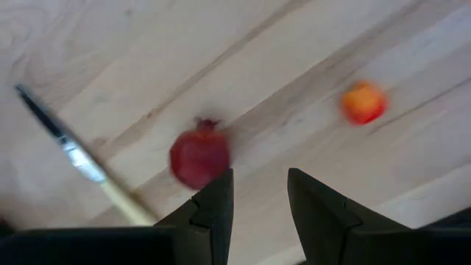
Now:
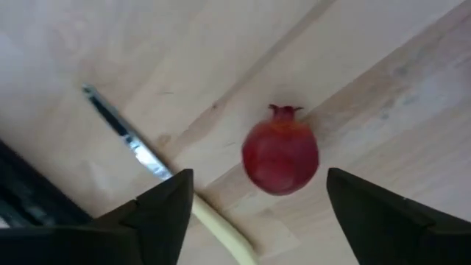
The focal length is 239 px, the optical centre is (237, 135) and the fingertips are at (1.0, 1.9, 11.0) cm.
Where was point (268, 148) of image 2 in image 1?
[191, 153]
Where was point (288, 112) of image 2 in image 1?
[209, 125]
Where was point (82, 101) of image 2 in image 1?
[13, 98]
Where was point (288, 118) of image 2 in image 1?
[209, 130]
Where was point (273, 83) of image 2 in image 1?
[200, 99]
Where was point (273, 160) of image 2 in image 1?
[195, 164]
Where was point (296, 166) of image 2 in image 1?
[212, 169]
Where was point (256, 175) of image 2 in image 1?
[181, 175]
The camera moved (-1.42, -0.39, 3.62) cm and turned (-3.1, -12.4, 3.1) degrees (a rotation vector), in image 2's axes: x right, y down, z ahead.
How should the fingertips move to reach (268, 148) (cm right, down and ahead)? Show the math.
Match in image 1: (191, 153)
Lens distortion: small
Without the rotation = (191, 153) rotated by (3.1, 12.4, -3.1) degrees = (244, 141)
Parallax in x = 244 - 268 = -24 px
Pixels from centre = 244 - 237 = 7 px
Depth = (focal length · move right - pixels from centre · move ahead) / parallax = (239 · (-1.42) - 7 · 3.62) / (-24) = (-339.38 - 25.34) / (-24) = -364.72 / (-24) = 15.2 cm
Right of the camera = (x - centre x) · depth / focal length = (268 - 237) · 15.2 / 239 = 2.0 cm
Down from the camera = (y - centre y) · depth / focal length = (148 - 135) · 15.2 / 239 = 0.8 cm
From the fingertips = (right, down, depth) - fingertips = (2.0, 0.8, 15.2) - (1.0, 1.9, 11.0) = (1.0, -1.1, 4.2) cm
Is that point where the fingertips would close? no
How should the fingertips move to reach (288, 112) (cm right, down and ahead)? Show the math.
Match in image 1: (209, 125)
Lens distortion: small
Without the rotation = (209, 125) rotated by (3.1, 12.4, -3.1) degrees = (260, 112)
Parallax in x = 260 - 288 = -28 px
Pixels from centre = 260 - 237 = 23 px
Depth = (focal length · move right - pixels from centre · move ahead) / parallax = (239 · (-1.42) - 23 · 3.62) / (-28) = (-339.38 - 83.26) / (-28) = -422.64 / (-28) = 15.1 cm
Right of the camera = (x - centre x) · depth / focal length = (288 - 237) · 15.1 / 239 = 3.2 cm
Down from the camera = (y - centre y) · depth / focal length = (112 - 135) · 15.1 / 239 = -1.5 cm
From the fingertips = (right, down, depth) - fingertips = (3.2, -1.5, 15.1) - (1.0, 1.9, 11.0) = (2.2, -3.4, 4.1) cm
Is that point where the fingertips would close? no
